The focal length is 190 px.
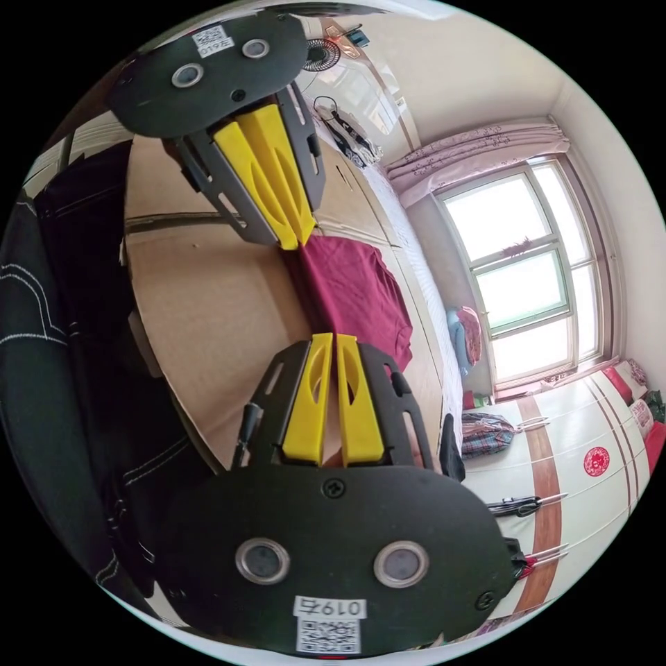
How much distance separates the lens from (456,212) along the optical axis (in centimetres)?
257.6

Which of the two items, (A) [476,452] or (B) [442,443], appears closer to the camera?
(B) [442,443]

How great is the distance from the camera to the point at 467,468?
163.7 cm

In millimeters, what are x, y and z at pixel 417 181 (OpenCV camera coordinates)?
(1344, -2473, 2281)

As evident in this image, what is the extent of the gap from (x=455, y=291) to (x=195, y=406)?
3.562 m

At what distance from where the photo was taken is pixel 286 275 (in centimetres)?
29.4

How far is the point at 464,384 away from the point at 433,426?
3.085 meters

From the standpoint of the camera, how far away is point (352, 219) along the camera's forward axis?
0.609 m

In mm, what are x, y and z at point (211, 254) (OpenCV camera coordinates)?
(-150, -104, 198)

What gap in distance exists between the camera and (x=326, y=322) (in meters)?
0.310

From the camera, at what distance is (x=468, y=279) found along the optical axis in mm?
2680

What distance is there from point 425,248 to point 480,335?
1.651 m

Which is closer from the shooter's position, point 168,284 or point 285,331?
point 168,284

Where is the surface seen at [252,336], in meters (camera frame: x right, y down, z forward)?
(-0.098, -0.001, 0.224)

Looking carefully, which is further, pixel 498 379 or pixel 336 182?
pixel 498 379

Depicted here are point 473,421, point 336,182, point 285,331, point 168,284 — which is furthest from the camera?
point 473,421

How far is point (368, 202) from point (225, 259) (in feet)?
3.361

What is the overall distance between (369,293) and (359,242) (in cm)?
16.5

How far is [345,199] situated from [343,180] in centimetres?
19.3

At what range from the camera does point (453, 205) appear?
100.55 inches

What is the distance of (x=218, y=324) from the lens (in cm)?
19.4

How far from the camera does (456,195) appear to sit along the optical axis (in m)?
2.453

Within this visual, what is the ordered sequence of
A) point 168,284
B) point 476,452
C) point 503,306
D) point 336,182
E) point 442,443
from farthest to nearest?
point 503,306, point 476,452, point 442,443, point 336,182, point 168,284
